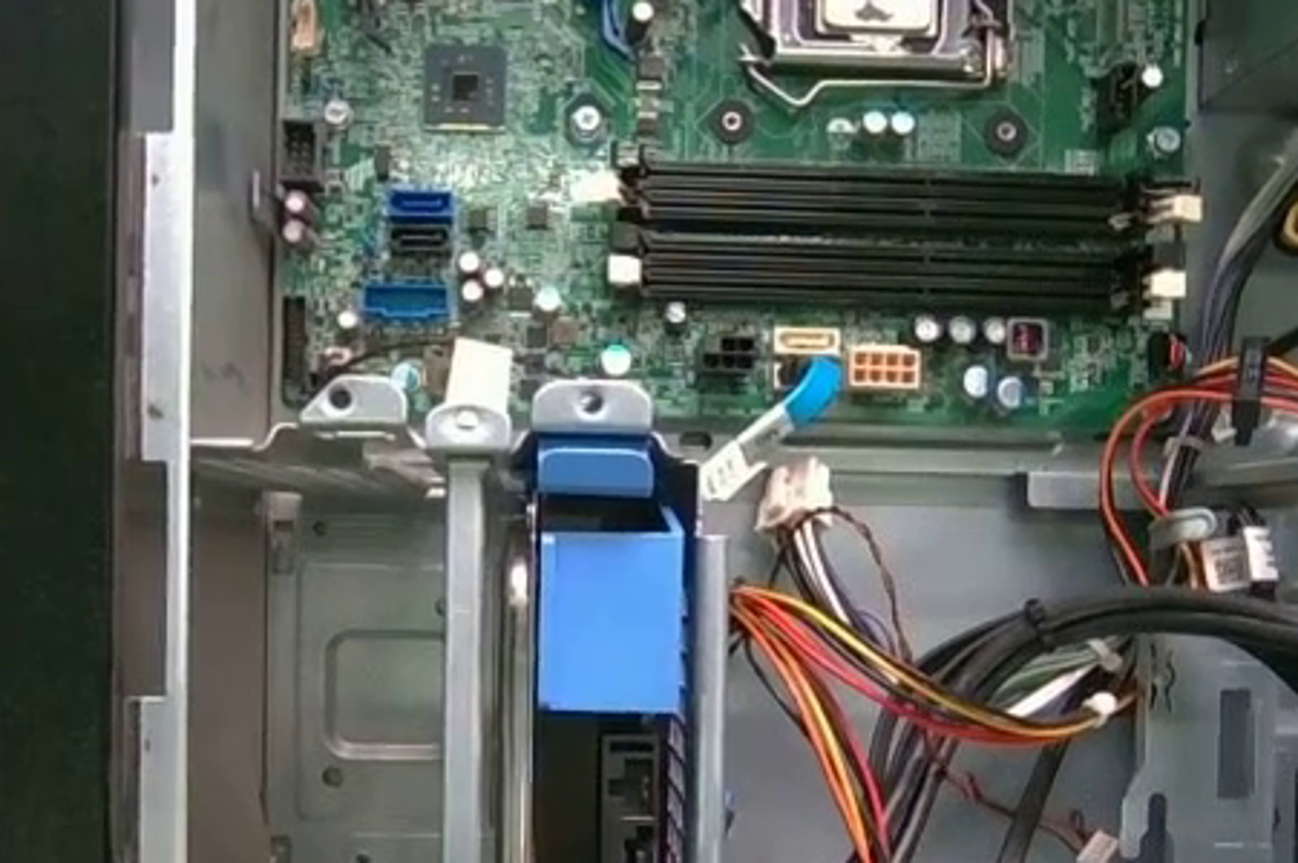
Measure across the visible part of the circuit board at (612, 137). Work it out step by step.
True size ≈ 24.5 cm
Opposite edges: (293, 132), (1185, 147)
Size in the image = √((1185 - 293)² + (147 - 132)²) = 892 px
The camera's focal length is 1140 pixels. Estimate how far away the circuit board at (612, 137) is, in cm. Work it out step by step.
Distance from the camera = focal length · true size / size in the image = 1140 · 24.5 / 892 = 31.3 cm
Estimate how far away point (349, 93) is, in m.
0.308
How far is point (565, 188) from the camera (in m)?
0.310
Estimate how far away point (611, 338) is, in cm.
31.1
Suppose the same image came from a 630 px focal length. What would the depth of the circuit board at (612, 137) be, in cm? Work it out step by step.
Distance from the camera = focal length · true size / size in the image = 630 · 24.5 / 892 = 17.3 cm
